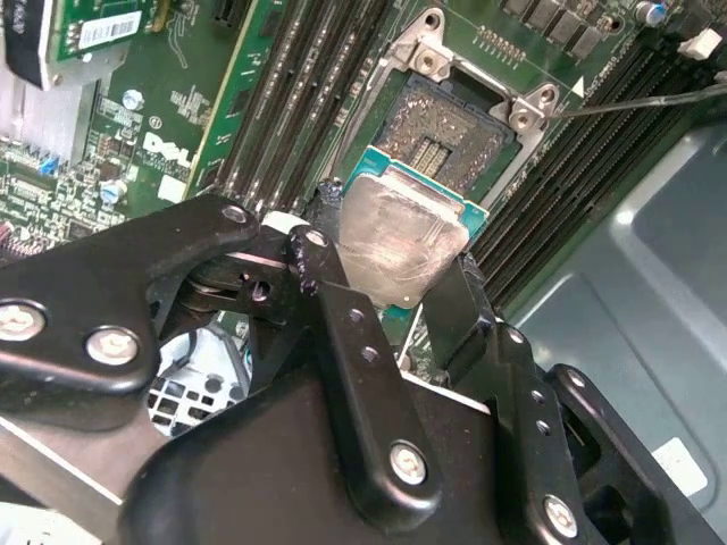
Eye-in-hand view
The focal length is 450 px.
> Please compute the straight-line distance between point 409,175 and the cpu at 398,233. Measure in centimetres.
1.8
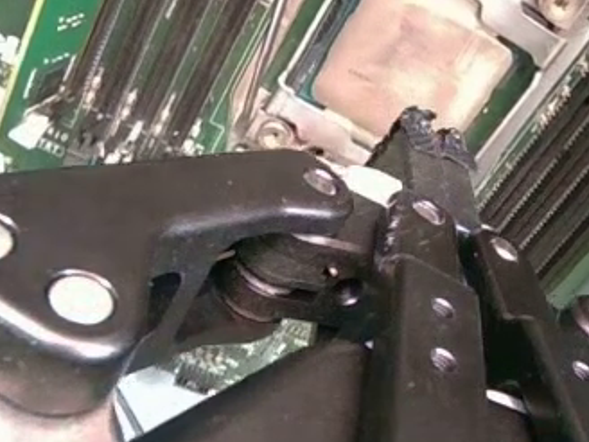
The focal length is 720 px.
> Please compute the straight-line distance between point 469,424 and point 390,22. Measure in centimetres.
12.7
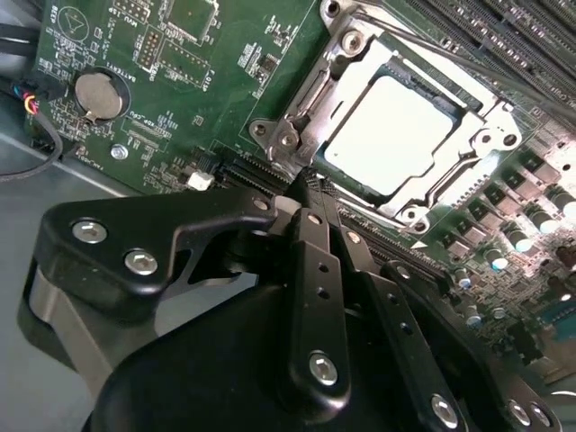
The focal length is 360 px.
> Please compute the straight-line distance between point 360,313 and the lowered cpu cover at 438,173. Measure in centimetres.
9.3
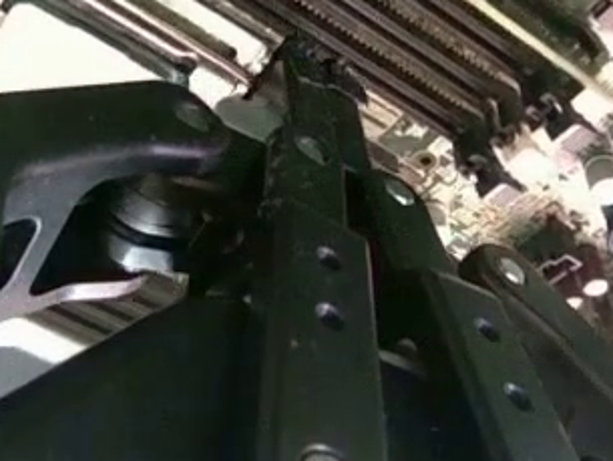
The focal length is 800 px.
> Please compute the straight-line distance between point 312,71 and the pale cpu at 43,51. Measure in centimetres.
5.8
